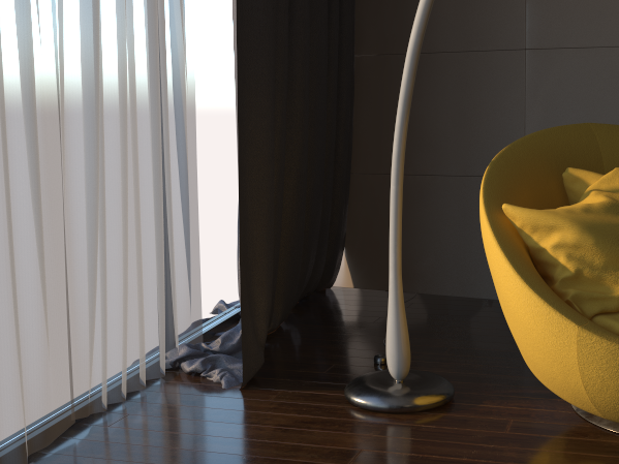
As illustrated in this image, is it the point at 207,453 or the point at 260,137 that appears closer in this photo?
the point at 207,453

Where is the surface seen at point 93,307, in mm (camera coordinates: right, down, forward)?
(-718, 252, 3160)

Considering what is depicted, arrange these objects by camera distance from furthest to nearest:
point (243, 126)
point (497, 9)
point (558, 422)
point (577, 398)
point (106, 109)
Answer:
point (497, 9), point (243, 126), point (106, 109), point (558, 422), point (577, 398)

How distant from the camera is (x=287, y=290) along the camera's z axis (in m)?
4.41

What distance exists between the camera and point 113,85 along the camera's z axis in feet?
10.9

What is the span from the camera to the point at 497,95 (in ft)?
16.1

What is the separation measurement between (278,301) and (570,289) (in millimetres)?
1869

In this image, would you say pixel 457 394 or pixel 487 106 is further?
pixel 487 106

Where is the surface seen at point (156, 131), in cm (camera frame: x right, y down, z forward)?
(-58, -39, 359)

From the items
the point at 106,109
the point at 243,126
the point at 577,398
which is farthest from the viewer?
the point at 243,126

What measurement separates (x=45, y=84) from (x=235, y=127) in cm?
186

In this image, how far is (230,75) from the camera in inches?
183

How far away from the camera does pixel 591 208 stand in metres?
2.91

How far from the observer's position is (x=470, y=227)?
509 cm

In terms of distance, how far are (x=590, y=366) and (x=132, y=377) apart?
1.75 metres

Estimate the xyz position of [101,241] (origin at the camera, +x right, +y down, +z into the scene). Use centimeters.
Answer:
(-71, 3, 324)

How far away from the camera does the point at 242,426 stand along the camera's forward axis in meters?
3.12

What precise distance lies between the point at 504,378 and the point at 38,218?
184cm

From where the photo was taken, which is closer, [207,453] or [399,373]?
[207,453]

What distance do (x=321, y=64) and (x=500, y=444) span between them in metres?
2.36

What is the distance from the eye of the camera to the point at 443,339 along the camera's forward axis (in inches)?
166

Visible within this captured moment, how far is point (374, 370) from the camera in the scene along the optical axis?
12.2ft

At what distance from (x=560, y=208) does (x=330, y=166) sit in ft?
6.86
